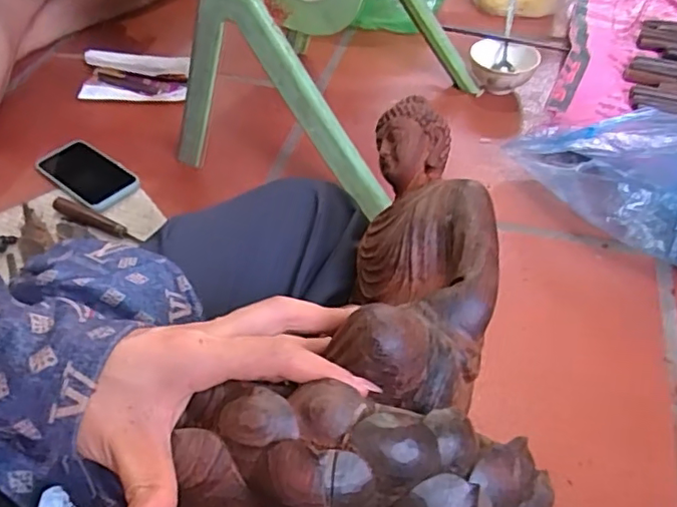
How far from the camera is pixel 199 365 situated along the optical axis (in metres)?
0.250

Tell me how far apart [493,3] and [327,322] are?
98.8cm

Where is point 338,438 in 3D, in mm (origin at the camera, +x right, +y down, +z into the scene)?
(0, 76, 241)

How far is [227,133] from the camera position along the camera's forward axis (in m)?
0.875

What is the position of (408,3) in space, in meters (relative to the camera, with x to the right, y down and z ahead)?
(0.105, -0.376, 0.883)

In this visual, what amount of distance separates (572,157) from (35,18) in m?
0.919

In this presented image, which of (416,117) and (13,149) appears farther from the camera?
(13,149)

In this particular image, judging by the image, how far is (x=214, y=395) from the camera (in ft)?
0.855

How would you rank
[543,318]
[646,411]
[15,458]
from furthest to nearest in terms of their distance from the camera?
[543,318] → [646,411] → [15,458]

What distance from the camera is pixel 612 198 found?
26.83 inches

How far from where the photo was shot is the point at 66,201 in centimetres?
76.4

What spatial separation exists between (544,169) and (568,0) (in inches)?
20.02

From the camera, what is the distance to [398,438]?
0.776 feet

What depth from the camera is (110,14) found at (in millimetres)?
1087

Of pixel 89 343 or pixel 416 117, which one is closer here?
pixel 89 343

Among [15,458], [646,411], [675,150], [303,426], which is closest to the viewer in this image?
[303,426]

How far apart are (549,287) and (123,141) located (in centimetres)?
62.6

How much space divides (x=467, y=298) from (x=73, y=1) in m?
1.021

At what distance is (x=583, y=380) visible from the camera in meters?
0.588

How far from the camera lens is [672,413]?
573 millimetres

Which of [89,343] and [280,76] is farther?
[280,76]

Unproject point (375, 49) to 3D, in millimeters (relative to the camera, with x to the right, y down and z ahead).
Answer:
(66, -366, 1054)

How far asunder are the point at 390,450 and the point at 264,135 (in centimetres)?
68.8
